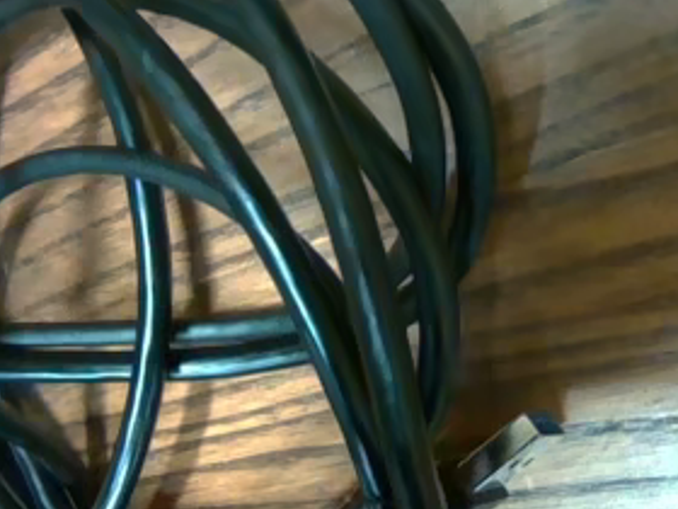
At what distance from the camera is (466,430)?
0.12m

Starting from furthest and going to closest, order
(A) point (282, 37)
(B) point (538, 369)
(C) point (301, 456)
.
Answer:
(C) point (301, 456)
(B) point (538, 369)
(A) point (282, 37)

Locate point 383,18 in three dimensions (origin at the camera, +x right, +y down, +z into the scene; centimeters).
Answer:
(0.6, -2.8, 9.3)

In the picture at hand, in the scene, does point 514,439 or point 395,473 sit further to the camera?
point 514,439

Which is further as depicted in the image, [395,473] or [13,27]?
[13,27]

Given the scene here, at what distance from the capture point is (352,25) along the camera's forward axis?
109 millimetres

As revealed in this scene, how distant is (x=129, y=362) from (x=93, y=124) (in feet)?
0.13

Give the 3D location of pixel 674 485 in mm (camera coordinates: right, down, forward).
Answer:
(48, 33, 106)

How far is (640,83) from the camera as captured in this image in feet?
0.31

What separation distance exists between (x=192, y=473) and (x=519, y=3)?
99 mm

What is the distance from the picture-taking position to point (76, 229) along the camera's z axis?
141 millimetres

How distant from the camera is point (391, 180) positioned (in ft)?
0.32

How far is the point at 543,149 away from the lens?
102mm

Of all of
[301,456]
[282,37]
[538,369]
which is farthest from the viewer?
[301,456]

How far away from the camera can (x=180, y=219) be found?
5.15 inches

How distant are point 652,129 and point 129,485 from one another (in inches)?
3.90

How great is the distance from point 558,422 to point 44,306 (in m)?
0.09

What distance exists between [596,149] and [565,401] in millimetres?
37

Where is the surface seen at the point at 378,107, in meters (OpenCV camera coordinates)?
(0.006, -0.020, 0.109)

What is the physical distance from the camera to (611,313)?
104 millimetres

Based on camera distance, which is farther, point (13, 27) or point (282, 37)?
point (13, 27)

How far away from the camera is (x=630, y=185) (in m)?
0.10

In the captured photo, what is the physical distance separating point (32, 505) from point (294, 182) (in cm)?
8.4
